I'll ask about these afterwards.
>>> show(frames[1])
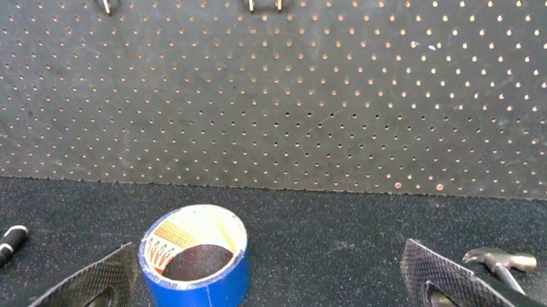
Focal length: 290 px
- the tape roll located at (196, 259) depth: 284 mm.
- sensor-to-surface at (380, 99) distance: 317 mm.
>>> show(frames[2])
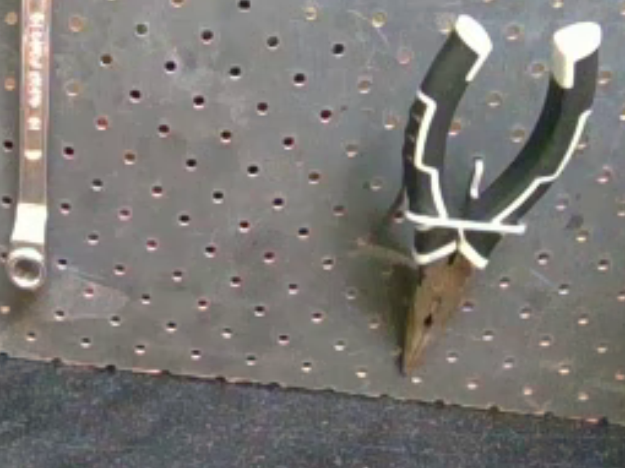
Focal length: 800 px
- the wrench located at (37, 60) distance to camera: 302 mm.
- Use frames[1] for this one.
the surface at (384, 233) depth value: 312 mm.
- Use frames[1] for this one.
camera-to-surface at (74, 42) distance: 318 mm.
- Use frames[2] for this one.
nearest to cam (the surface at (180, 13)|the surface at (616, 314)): The surface at (180, 13).
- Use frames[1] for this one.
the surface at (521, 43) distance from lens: 281 mm.
